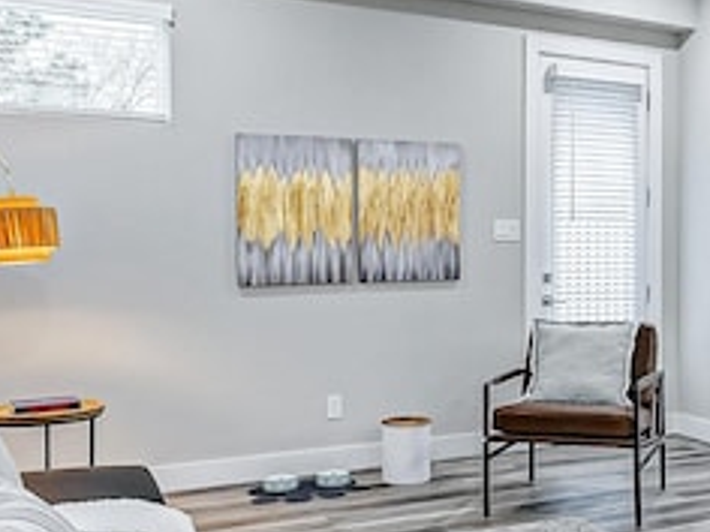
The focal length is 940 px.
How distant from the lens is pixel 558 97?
5.56 m

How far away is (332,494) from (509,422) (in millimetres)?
1002

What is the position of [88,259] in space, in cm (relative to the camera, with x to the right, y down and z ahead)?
(-118, -2, 484)

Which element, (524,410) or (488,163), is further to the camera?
(488,163)

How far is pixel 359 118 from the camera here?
5225 millimetres

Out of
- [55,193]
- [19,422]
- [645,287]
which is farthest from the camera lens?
[645,287]

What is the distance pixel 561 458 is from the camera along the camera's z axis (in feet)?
17.2

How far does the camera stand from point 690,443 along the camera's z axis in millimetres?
5506

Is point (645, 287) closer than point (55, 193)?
No

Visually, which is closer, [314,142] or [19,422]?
[19,422]

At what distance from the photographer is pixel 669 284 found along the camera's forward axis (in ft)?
18.9

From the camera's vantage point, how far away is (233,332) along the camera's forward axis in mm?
5030

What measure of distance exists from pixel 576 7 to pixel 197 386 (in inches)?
116

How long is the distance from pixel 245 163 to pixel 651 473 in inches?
104

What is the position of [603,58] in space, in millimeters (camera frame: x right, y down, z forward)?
(1507, -1271, 5614)

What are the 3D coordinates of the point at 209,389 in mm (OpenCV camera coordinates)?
(-678, 617, 4997)

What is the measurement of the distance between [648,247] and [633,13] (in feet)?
4.71

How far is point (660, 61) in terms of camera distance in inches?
226

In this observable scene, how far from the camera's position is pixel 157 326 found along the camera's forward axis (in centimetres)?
493

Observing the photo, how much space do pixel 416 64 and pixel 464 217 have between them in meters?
0.88

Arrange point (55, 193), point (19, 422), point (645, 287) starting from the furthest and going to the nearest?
point (645, 287) → point (55, 193) → point (19, 422)

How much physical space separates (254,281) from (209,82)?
3.29 feet

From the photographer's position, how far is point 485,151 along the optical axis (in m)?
5.41
